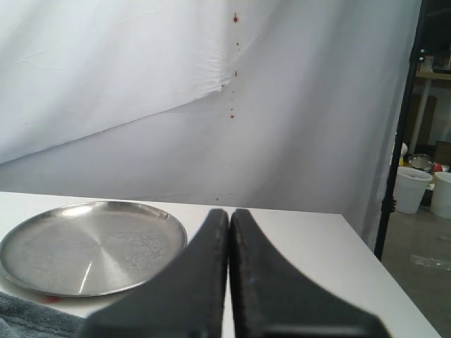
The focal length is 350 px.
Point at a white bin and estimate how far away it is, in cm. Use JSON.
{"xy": [412, 181], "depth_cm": 273.6}
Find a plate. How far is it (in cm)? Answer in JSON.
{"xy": [88, 249], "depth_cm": 52.2}
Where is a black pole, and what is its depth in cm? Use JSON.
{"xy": [387, 208], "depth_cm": 102.3}
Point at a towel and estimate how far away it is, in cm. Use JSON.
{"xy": [24, 318], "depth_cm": 36.9}
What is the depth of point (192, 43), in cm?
88.7
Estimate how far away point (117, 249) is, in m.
0.53
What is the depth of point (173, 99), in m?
0.93
